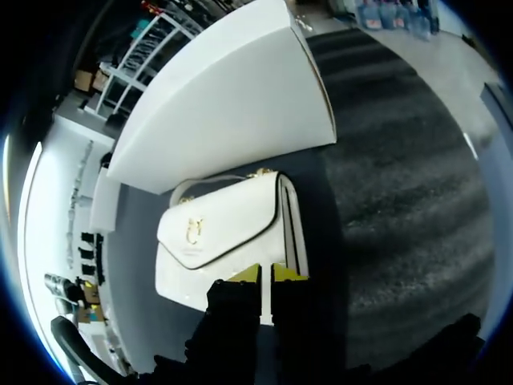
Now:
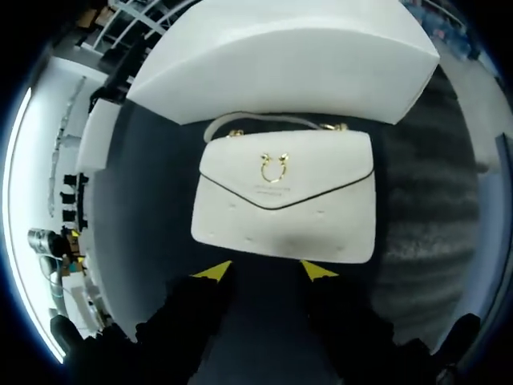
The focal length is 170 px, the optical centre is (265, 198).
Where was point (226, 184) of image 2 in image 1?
[169, 248]
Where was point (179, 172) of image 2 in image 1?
hidden
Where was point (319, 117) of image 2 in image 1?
[257, 165]
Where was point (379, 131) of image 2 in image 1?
[319, 158]
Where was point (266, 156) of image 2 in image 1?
[190, 220]
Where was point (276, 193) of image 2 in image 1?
[195, 254]
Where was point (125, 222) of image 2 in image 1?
[130, 279]
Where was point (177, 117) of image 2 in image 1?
[153, 188]
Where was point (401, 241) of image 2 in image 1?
[372, 286]
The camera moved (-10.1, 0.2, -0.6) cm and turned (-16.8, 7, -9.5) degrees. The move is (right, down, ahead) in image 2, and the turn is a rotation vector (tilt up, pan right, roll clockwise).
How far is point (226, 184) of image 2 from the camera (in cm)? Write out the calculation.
Same point in image 1: (169, 248)
Lens distortion: too large to triangulate
Depth by eye ≈ 17.4 cm
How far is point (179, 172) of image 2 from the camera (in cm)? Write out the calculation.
Same point in image 1: hidden, so can't triangulate
Depth by eye ≈ 29.1 cm
